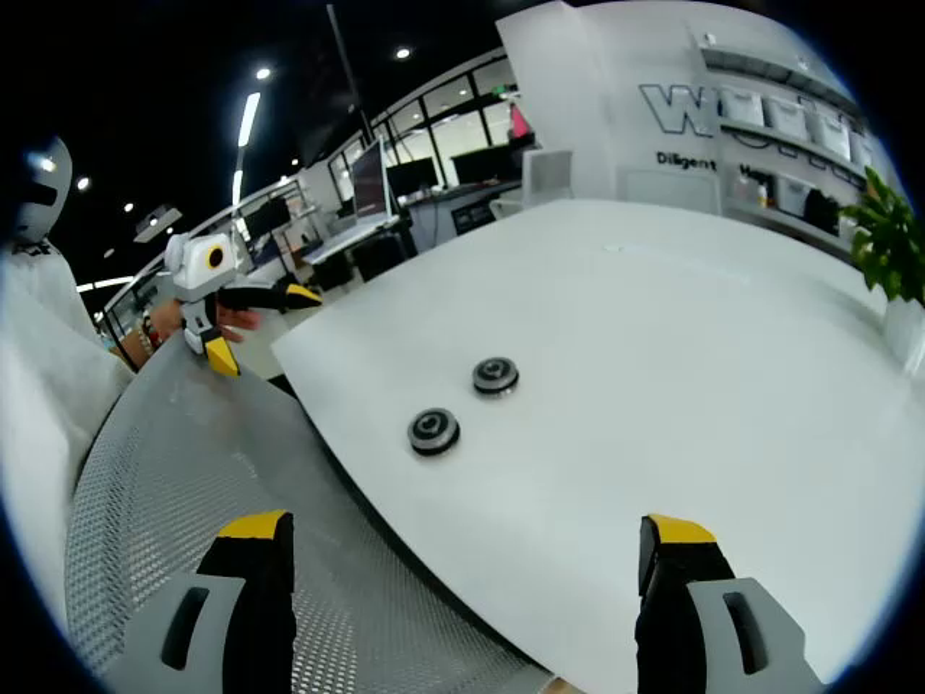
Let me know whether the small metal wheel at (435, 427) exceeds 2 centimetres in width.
yes
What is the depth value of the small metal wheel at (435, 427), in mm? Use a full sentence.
In camera coordinates, the small metal wheel at (435, 427) has a depth of 246 millimetres.
